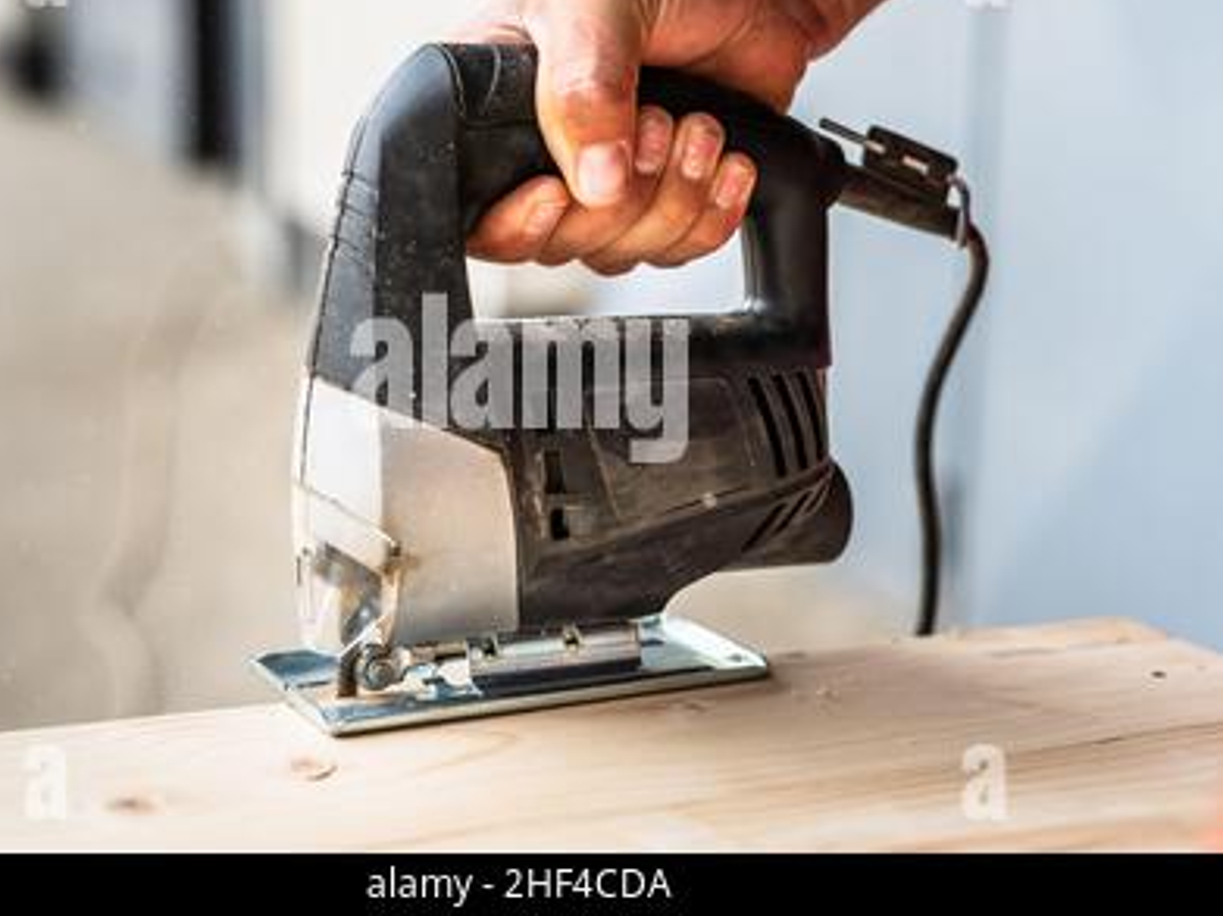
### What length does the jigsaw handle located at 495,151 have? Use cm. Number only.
13.1

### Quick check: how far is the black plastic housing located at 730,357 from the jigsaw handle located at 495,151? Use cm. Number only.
9.1

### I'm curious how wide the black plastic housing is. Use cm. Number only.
12.7

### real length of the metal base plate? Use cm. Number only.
13.4

